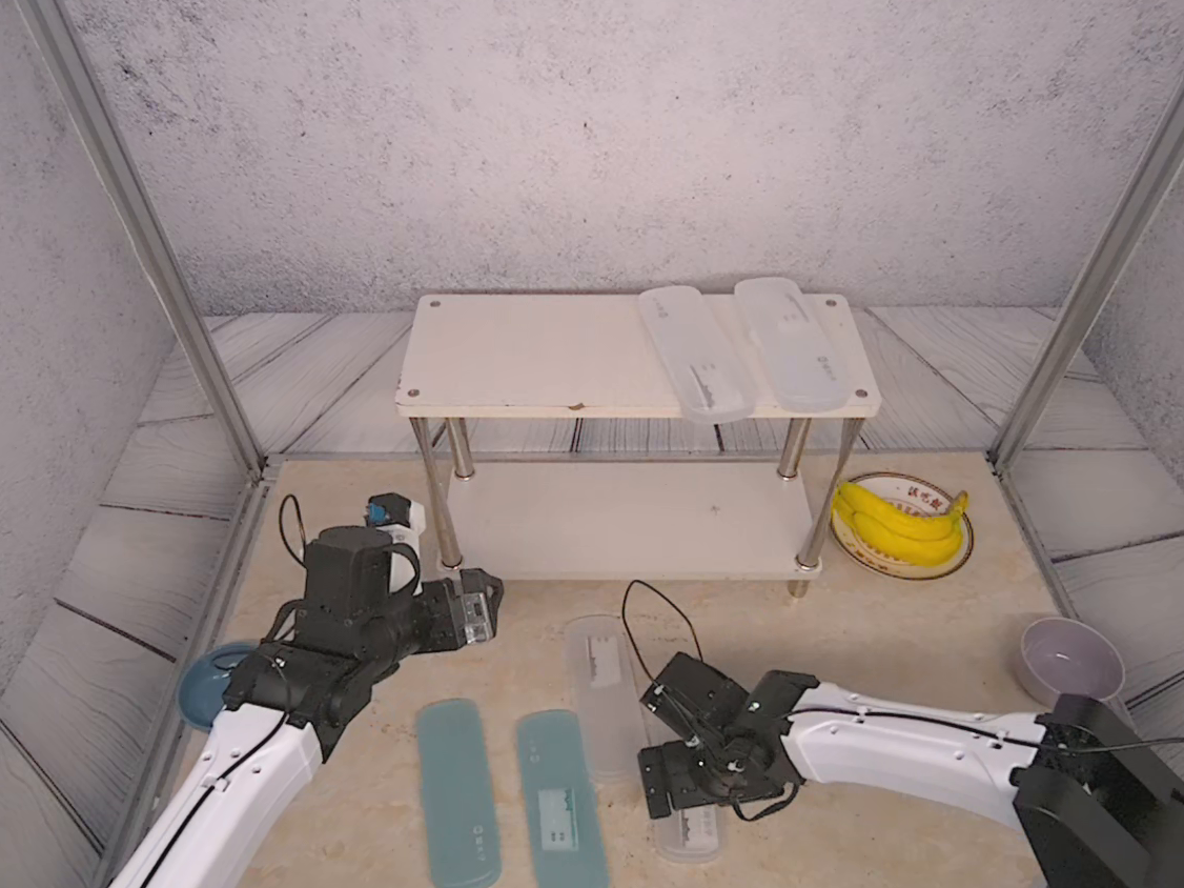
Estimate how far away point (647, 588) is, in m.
0.80
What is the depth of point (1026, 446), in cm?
122.4
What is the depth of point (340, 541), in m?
0.60
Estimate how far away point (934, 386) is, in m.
1.18
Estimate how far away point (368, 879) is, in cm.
84.0
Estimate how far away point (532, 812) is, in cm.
86.6
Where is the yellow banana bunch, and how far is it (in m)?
(901, 535), 1.062 m
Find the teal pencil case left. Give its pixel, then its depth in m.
(465, 843), 0.846 m
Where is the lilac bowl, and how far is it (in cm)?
(1060, 640), 94.9 cm
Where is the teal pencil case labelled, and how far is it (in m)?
(560, 796), 0.876 m
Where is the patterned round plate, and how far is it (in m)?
(911, 495), 1.176 m
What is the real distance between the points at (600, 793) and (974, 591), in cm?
57.9
